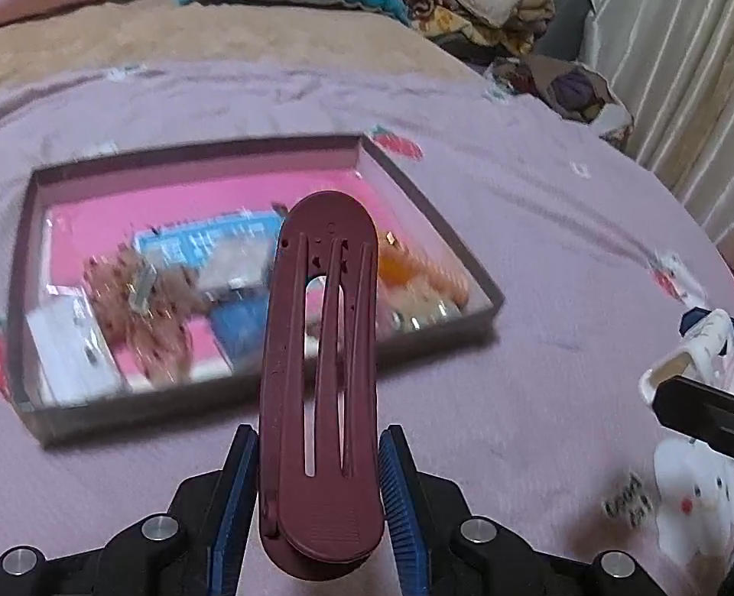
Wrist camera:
Pixel (x=519, y=134) is at a depth of 0.636 m.
The long maroon hair clip at pixel (x=322, y=367) is at a depth of 0.124 m.
The shallow brown box at pixel (x=31, y=299) is at a depth of 0.248 m.
Pixel (x=414, y=293) is at a depth of 0.309 m.
Pixel (x=643, y=132) is at a depth of 1.499 m.
Pixel (x=366, y=484) is at a depth of 0.106 m.
